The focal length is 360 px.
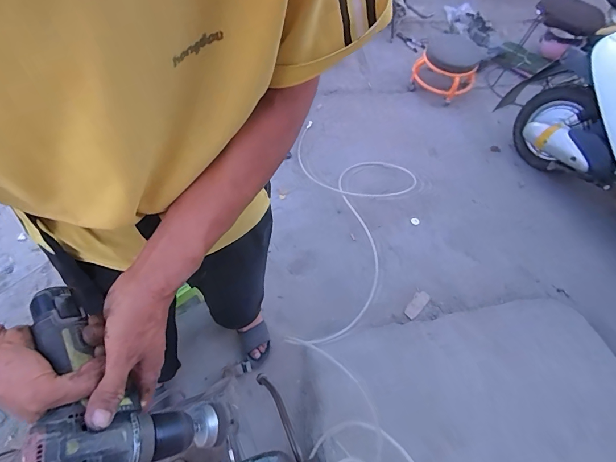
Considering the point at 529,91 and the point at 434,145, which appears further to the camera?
the point at 529,91

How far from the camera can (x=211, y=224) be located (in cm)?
35.5

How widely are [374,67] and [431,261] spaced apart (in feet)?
3.72

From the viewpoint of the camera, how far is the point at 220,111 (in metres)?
0.29

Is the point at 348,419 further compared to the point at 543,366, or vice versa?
the point at 543,366

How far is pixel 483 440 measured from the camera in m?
1.09

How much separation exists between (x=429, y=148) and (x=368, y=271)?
0.78 m

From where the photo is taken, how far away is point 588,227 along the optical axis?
5.012 ft

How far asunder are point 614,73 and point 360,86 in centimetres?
102.6

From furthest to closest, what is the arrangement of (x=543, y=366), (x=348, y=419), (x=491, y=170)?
1. (x=491, y=170)
2. (x=543, y=366)
3. (x=348, y=419)

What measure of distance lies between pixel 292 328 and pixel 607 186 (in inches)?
53.67

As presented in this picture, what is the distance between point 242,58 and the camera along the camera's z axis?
10.24 inches

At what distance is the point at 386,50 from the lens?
6.854 feet

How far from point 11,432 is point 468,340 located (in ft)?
4.87

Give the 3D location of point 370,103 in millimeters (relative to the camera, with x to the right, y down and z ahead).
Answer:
(324, -674, 1940)

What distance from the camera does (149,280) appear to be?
0.34m

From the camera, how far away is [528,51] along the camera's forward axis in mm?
2095

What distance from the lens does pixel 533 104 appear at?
178.5 centimetres

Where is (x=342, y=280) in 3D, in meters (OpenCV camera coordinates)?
(0.132, 0.193, 1.433)

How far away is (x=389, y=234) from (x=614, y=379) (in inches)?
33.93

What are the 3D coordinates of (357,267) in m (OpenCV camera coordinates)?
(0.194, 0.145, 1.469)

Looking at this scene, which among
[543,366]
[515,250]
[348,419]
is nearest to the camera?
[348,419]

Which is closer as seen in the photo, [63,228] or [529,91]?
[63,228]
